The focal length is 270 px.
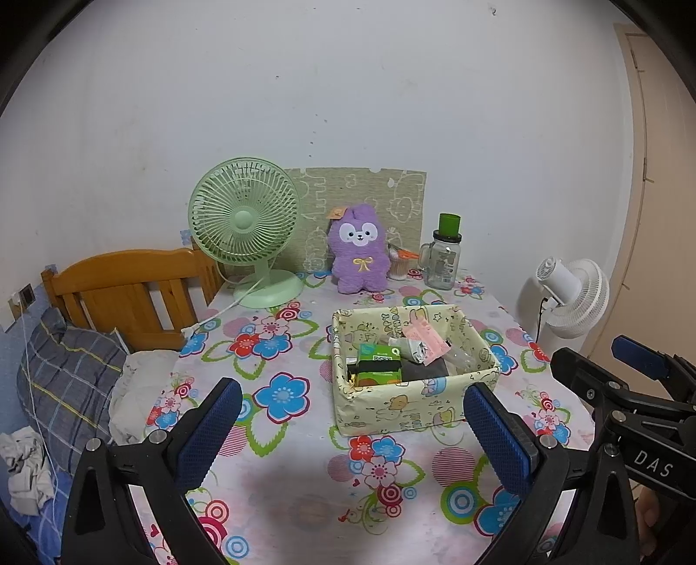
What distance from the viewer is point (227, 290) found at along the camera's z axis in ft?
2.110

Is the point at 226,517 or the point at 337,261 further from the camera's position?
the point at 337,261

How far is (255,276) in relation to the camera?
0.634m

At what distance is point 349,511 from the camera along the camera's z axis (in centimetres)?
22.4

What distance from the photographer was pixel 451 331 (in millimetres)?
401

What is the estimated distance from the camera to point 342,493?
0.244m

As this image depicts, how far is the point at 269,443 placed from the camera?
0.297 m

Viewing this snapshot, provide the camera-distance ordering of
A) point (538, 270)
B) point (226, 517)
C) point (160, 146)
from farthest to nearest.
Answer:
point (538, 270)
point (160, 146)
point (226, 517)

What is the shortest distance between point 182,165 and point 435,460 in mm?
835

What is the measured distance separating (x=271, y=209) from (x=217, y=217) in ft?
0.340

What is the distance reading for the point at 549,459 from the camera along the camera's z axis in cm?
5.4

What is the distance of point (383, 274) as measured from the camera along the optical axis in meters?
0.634

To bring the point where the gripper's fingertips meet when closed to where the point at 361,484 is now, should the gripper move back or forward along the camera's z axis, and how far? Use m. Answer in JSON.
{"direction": "forward", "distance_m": 0.123}

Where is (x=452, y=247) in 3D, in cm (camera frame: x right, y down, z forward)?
(24.4, -13.5, 60.2)

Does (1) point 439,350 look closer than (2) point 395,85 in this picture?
Yes

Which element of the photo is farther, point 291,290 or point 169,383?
point 291,290

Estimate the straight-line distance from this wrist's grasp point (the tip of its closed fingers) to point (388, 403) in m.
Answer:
0.155

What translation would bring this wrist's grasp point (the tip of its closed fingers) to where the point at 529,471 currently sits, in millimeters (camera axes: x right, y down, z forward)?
(54, 16, -75)

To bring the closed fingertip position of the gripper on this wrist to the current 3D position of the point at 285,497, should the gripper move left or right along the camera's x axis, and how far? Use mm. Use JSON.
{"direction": "left", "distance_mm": 73}

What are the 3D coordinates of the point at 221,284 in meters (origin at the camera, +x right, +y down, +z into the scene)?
(-0.367, -0.054, 0.697)

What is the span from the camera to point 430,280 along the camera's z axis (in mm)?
664

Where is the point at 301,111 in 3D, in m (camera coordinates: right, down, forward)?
(-0.122, -0.472, 0.525)

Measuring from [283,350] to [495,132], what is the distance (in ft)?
2.625

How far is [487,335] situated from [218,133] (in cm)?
79.5

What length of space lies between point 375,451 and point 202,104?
82.9 cm

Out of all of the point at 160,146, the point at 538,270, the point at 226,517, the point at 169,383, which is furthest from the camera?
the point at 538,270

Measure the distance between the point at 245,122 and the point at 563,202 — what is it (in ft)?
3.447
